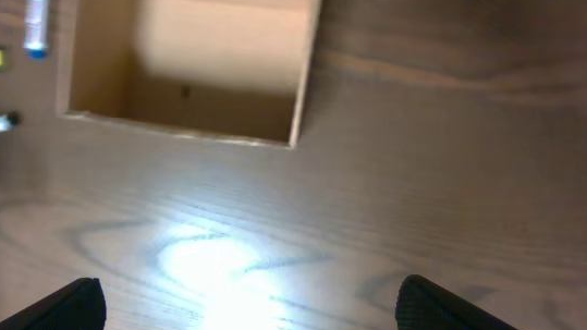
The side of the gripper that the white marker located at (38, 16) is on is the left.
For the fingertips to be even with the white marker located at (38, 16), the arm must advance 32.9 cm.
